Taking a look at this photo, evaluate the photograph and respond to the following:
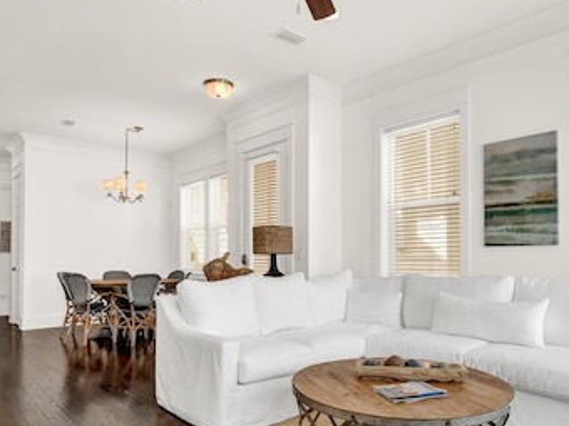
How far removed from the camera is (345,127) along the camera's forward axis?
543 cm

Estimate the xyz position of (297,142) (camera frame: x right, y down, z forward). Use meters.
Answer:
(0.15, -0.73, 5.35)

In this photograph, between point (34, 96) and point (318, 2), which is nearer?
point (318, 2)

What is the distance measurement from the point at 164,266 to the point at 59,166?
7.66 feet

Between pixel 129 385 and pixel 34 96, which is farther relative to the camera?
pixel 34 96

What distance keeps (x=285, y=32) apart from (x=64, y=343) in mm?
4597

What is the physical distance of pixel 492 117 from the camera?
4039mm

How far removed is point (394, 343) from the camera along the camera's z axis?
3.42 m

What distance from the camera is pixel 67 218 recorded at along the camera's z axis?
7.93 m

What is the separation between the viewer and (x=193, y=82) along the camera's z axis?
5.44 m

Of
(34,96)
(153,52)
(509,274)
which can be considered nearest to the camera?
(509,274)

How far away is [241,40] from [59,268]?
5.13 metres

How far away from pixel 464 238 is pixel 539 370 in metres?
1.69

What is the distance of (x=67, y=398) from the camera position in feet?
12.4

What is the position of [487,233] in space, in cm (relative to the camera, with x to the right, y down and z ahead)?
(170, 17, 398)

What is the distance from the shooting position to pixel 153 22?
4.10 m

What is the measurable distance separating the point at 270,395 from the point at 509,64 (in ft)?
10.4

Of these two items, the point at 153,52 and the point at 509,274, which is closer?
the point at 509,274

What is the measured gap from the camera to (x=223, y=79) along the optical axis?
5.33 meters

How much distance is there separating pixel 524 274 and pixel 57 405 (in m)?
3.64

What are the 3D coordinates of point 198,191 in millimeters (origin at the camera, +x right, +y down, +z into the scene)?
(-1404, -331, 8381)

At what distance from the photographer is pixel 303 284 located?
416 centimetres

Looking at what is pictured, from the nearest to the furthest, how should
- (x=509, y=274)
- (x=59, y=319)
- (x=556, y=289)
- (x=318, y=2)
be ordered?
1. (x=318, y=2)
2. (x=556, y=289)
3. (x=509, y=274)
4. (x=59, y=319)
